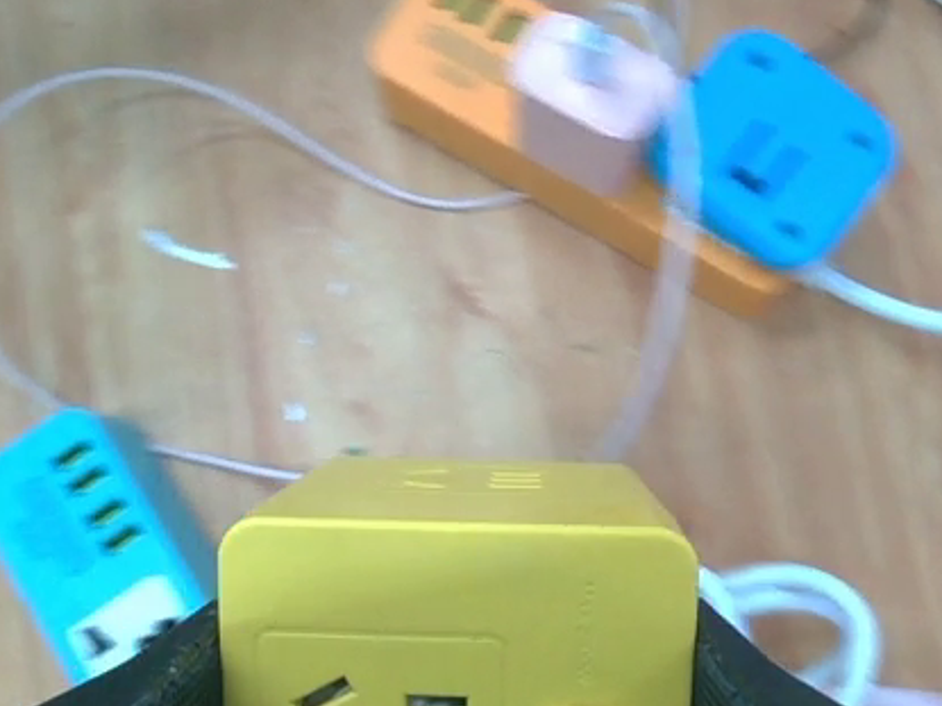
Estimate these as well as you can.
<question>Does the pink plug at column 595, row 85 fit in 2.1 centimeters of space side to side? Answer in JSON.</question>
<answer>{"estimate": false}</answer>
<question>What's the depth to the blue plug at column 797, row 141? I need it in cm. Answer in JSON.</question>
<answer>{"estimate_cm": 29.9}</answer>
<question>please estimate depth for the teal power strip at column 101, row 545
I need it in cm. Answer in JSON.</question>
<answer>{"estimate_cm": 30.0}</answer>
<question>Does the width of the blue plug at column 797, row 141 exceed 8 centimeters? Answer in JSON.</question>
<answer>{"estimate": false}</answer>
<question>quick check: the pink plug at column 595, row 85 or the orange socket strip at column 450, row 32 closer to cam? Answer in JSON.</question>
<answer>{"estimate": "pink plug"}</answer>
